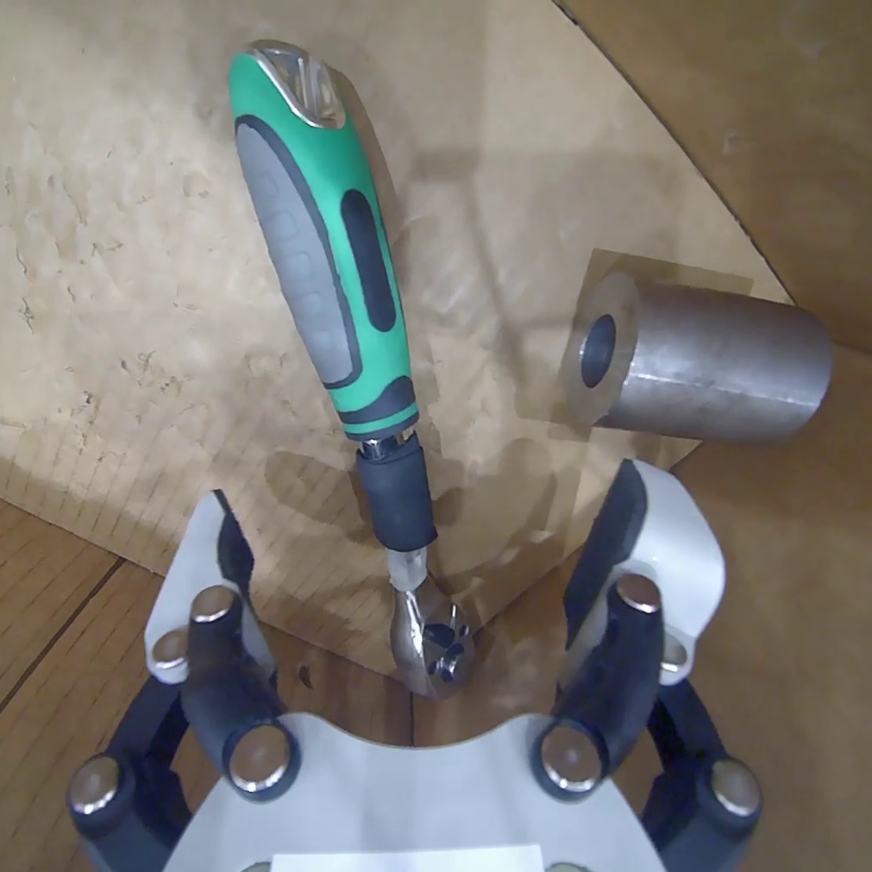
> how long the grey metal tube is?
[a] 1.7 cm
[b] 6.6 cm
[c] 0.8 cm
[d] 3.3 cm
[b]
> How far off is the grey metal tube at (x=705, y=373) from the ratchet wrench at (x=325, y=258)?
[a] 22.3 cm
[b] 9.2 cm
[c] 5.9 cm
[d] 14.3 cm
[b]
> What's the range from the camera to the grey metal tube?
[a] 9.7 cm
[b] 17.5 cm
[a]
